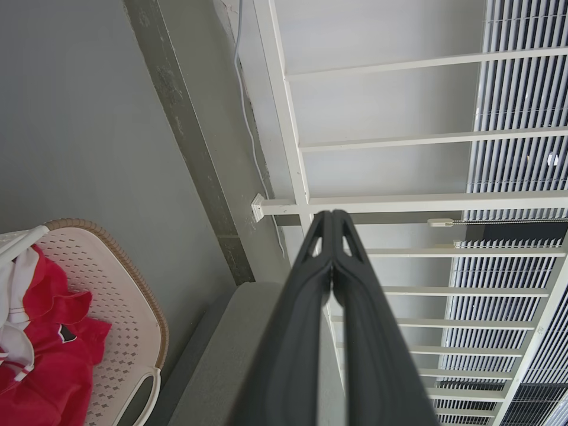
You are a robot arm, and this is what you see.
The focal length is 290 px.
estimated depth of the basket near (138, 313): 46.8 centimeters
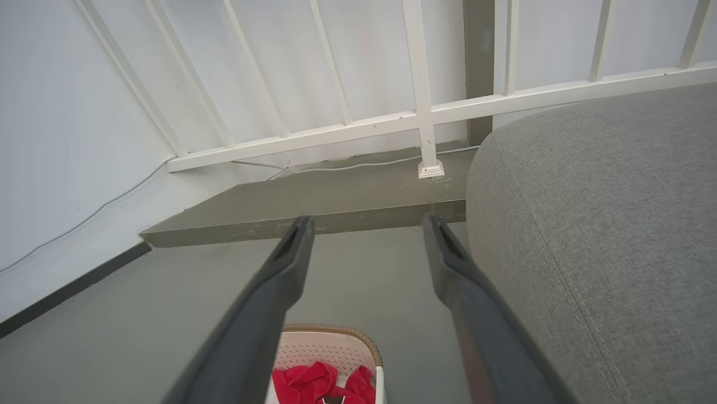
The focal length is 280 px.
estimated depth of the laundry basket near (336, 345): 41.2 centimeters
